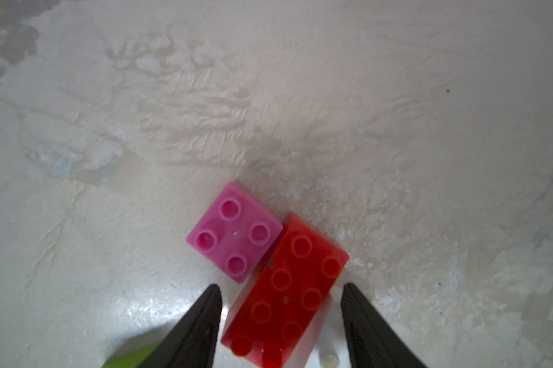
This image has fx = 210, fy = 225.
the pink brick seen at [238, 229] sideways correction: Left: 2 cm
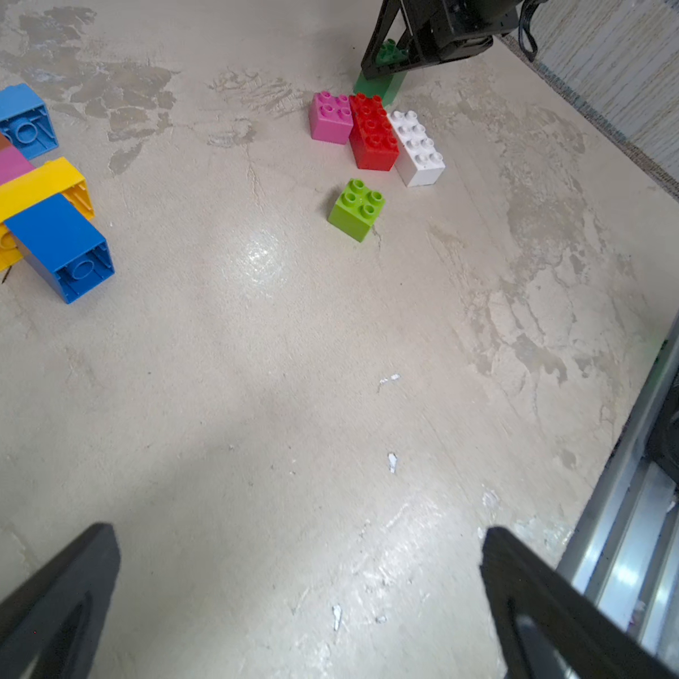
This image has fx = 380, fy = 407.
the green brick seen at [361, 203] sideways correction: Right: 4 cm
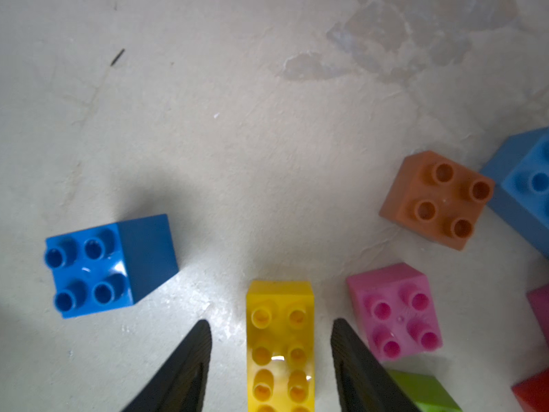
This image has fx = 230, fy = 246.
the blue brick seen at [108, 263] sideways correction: Left: 7 cm
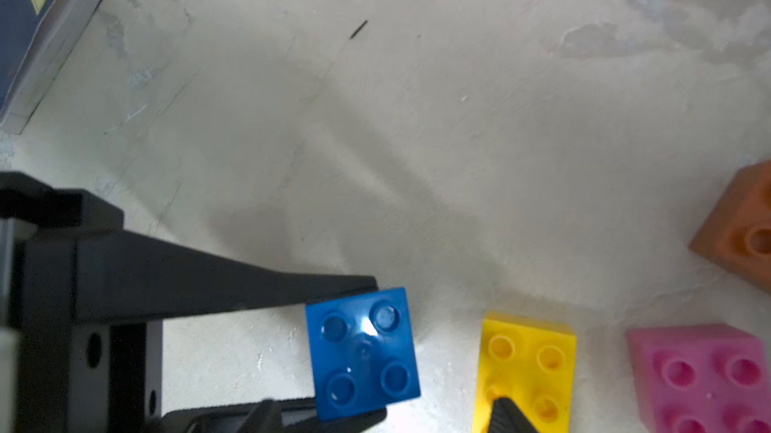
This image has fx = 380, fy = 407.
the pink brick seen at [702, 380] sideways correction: Right: 10 cm
